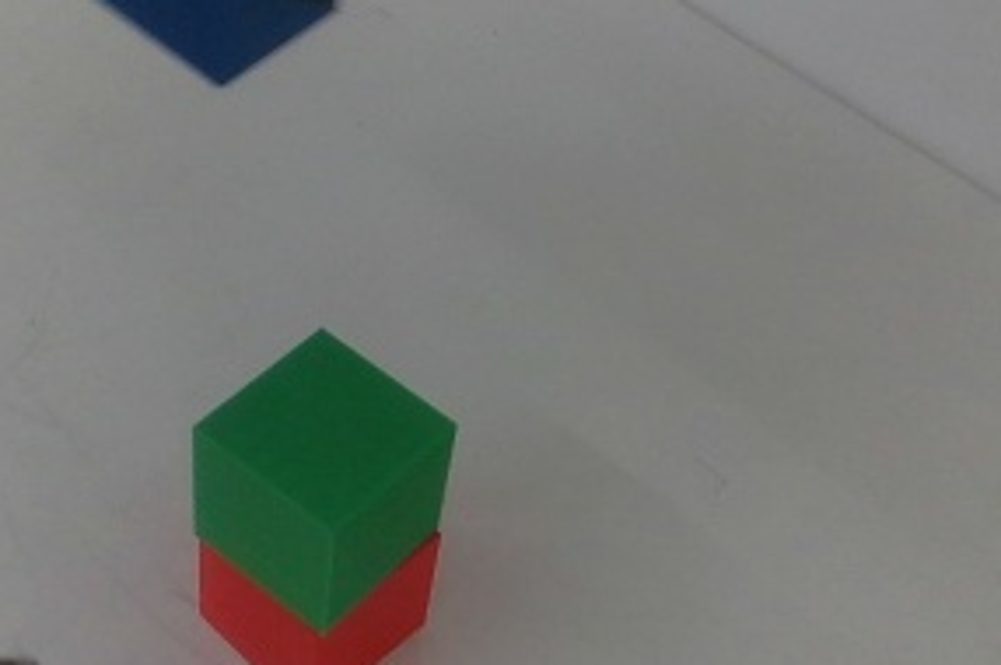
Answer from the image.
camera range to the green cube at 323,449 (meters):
0.414
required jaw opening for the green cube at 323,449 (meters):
0.067
